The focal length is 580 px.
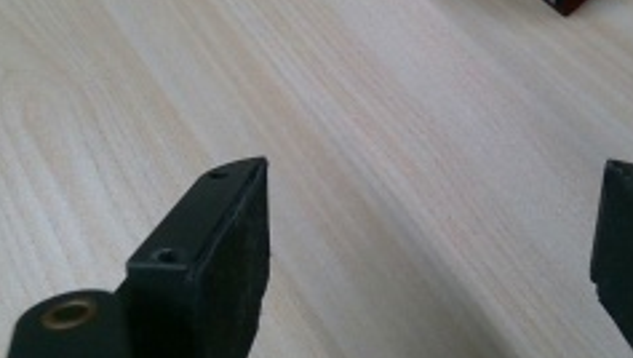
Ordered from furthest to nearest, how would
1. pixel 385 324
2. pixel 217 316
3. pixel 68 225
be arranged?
pixel 68 225
pixel 385 324
pixel 217 316

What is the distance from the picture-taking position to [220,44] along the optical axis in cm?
18.3

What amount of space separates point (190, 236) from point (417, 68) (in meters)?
0.112

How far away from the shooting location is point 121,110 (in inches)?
7.09

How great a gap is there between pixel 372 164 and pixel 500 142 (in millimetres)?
37

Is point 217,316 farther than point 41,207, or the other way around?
point 41,207

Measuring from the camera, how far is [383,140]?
6.47 inches

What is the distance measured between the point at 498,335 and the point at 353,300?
0.037m

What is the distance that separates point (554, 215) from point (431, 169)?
35 millimetres

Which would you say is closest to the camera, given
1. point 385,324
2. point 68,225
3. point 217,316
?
point 217,316

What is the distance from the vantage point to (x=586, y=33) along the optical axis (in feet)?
0.544

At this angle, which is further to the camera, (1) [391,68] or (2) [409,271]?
(1) [391,68]

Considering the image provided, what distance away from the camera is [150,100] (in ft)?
0.590

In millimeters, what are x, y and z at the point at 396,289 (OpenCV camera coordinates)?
(21, 29, 150)

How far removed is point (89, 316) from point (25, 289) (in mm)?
110

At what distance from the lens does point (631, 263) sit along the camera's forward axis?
8.5 centimetres

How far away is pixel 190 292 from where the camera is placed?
7.0 cm

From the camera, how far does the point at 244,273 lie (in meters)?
0.090

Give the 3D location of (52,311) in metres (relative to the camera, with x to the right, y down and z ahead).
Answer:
(-0.030, 0.015, 0.071)

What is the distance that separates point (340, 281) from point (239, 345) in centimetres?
6.8

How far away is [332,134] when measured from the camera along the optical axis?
167 millimetres

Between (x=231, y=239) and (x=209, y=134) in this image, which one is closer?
(x=231, y=239)

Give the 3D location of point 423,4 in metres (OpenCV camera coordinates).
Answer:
(0.034, -0.055, 0.177)
